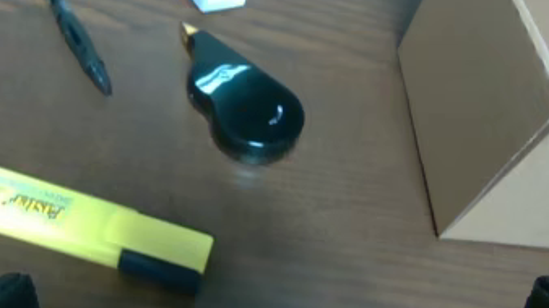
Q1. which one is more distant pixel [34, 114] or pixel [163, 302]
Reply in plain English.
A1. Of the two, pixel [34, 114] and pixel [163, 302], the farther is pixel [34, 114].

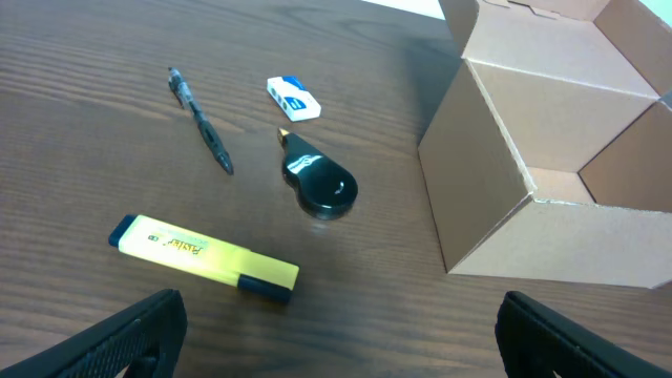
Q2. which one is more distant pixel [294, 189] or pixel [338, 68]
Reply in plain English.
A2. Of the two, pixel [294, 189] and pixel [338, 68], the farther is pixel [338, 68].

